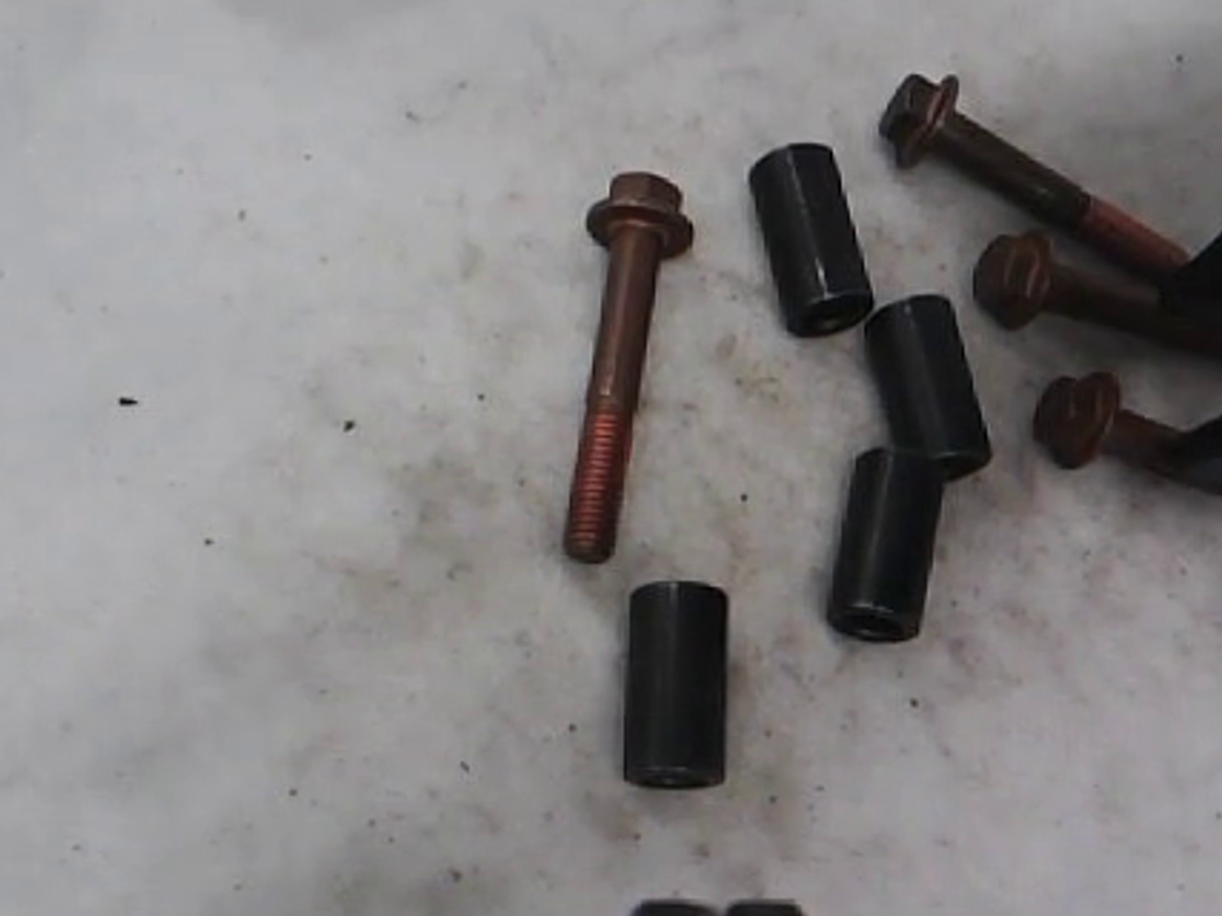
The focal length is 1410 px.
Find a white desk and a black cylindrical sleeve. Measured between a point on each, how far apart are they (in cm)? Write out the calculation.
White desk: pixel (115, 843), depth ≈ 21.9 cm
Black cylindrical sleeve: pixel (688, 682), depth ≈ 23.8 cm
Difference across the image ≈ 9.1 cm
Depth difference = 23.8 − 21.9 = 1.9 cm
Straight-line distance = √(difference across the image² + depth difference²) = √(9.1² + 1.9²) = 9.3 cm
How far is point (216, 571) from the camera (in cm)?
23.6
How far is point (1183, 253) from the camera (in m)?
0.31
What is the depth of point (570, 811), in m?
0.24
